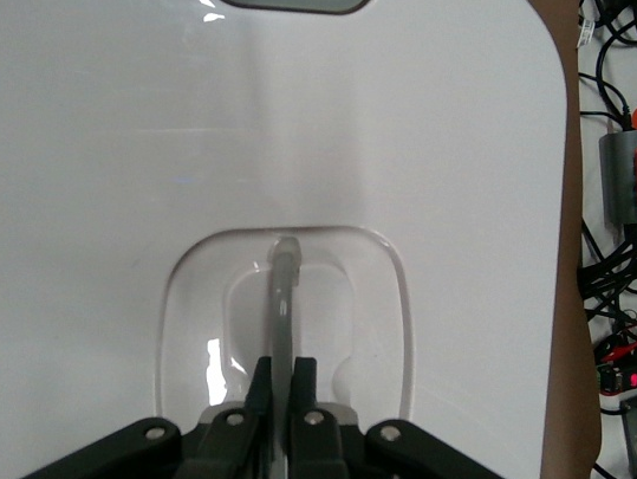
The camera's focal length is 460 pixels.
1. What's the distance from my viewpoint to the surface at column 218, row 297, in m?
0.166 m.
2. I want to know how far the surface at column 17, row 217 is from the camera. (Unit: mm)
149 mm.
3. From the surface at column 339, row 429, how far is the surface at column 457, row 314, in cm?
8.2 cm.
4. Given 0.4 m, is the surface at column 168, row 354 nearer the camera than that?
Yes.
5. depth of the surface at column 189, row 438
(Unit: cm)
11.7 cm.
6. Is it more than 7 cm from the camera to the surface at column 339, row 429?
Yes.
